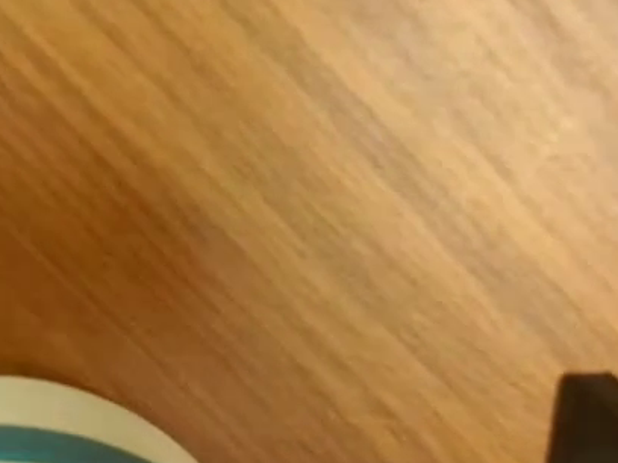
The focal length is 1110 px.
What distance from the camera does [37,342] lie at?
23.1 centimetres

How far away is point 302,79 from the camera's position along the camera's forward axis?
0.770ft

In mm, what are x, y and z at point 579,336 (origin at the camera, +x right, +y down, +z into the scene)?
(57, 23, 261)

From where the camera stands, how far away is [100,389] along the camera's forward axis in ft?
0.776

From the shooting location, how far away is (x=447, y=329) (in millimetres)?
254

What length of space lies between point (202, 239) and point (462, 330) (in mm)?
61

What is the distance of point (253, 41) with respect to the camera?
23.1 centimetres

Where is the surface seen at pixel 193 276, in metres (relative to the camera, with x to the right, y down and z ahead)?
(-0.024, 0.009, 0.237)

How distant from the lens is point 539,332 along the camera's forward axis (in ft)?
0.850

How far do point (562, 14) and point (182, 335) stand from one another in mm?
101

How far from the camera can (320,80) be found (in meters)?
0.236

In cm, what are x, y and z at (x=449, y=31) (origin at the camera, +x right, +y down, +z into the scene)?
(2.7, -4.0, 24.1)

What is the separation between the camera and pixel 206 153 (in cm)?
23.2

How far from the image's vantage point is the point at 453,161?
0.807 ft

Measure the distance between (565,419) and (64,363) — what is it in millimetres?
108

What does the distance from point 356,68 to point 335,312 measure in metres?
0.052
